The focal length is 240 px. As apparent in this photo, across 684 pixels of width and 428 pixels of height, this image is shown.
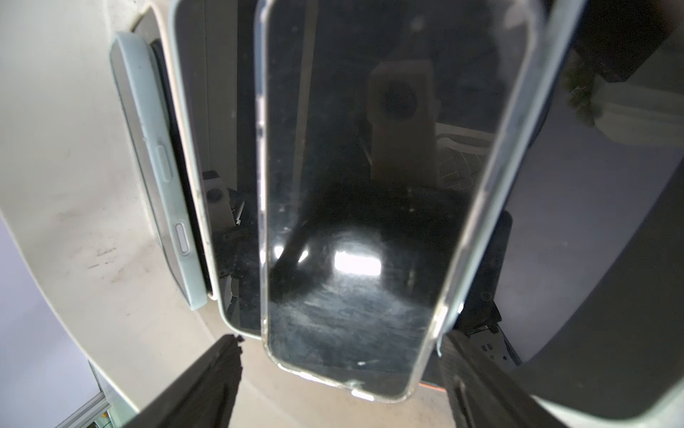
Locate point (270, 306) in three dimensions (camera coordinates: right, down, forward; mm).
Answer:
(-33, 43, 116)

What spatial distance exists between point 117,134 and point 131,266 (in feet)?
0.312

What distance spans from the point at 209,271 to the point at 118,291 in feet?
0.360

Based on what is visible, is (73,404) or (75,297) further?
(73,404)

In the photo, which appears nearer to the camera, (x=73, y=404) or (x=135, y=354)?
(x=135, y=354)

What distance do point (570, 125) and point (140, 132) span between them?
182 mm

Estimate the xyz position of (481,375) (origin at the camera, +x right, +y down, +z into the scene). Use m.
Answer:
(0.043, 0.046, 0.071)

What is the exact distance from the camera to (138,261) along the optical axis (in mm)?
196

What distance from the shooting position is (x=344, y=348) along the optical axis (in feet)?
0.362

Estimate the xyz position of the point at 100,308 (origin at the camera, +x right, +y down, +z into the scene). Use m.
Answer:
(-0.173, 0.066, 0.174)

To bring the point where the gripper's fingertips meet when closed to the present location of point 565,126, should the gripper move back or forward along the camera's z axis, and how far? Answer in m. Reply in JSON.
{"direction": "back", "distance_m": 0.019}

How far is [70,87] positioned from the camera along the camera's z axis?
147 mm

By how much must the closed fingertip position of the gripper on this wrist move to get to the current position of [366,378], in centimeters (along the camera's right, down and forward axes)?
(1.3, 2.2, 1.7)

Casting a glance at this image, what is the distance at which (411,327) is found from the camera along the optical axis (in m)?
0.099

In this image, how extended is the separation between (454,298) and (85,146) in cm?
23.8

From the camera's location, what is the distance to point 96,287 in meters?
0.178

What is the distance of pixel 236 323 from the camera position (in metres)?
0.143

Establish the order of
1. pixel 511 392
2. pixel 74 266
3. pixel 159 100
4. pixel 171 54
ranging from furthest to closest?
1. pixel 74 266
2. pixel 159 100
3. pixel 171 54
4. pixel 511 392

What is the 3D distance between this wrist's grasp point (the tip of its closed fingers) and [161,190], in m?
0.120

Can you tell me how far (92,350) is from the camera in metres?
0.156

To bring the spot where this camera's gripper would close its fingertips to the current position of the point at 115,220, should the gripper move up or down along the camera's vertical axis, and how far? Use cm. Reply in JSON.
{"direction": "up", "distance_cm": 4.3}

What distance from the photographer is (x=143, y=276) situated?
0.194 meters

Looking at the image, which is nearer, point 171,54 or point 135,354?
point 171,54

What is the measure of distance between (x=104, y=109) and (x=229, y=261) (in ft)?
0.455

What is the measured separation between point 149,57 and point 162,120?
0.087 ft

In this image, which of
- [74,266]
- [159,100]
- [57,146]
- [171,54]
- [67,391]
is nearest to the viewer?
[171,54]

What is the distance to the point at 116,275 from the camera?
186mm
